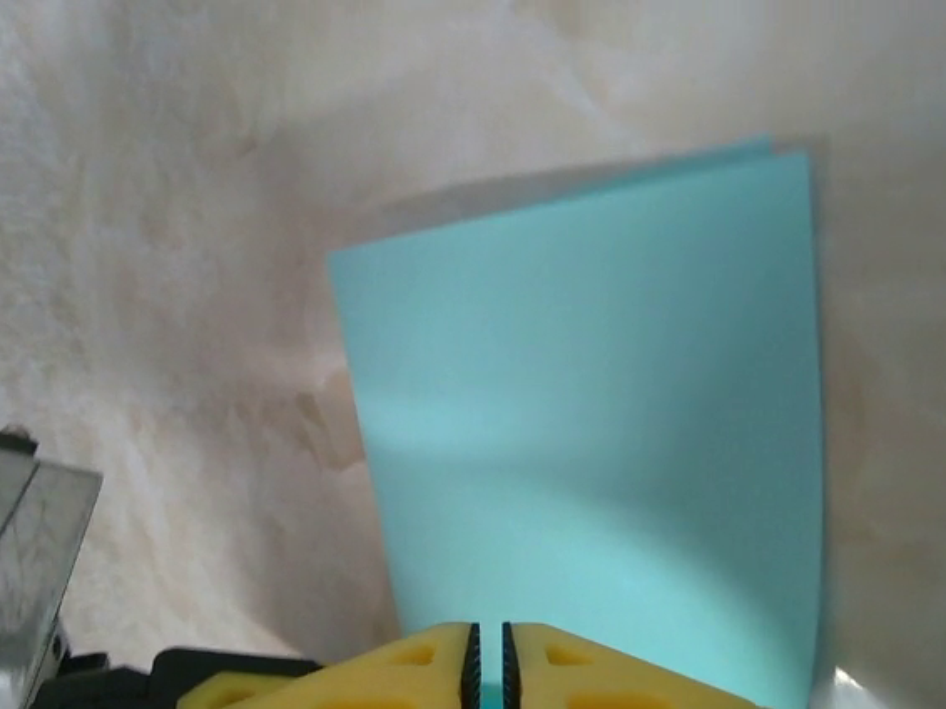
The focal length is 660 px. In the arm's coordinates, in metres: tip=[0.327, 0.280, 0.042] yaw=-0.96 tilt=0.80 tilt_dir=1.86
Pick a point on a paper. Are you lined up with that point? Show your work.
Paper: pixel (605, 432)
Where the gripper would land if it went straight down: (616, 578)
Error right in the image: about -0.003 m
Error up in the image: about 0.025 m
Image right, in the arm's axes = (cos(yaw), sin(yaw)) = (cos(-0.96), sin(-0.96)) = (0.574, -0.819)
Image up, in the arm's axes = (-sin(yaw), cos(yaw)) = (0.819, 0.574)
Move = error right * image right + error up * image up = -0.003 * (0.574, -0.819) + 0.025 * (0.819, 0.574) = (0.019, 0.017) m
Target = tip + move = (0.327, 0.280) + (0.019, 0.017) = (0.346, 0.297) m
Length of the move = sqrt(0.019^2 + 0.017^2) = 0.025 m
Lined up (within 0.02 m)? 0.025 >= 0.02, so no
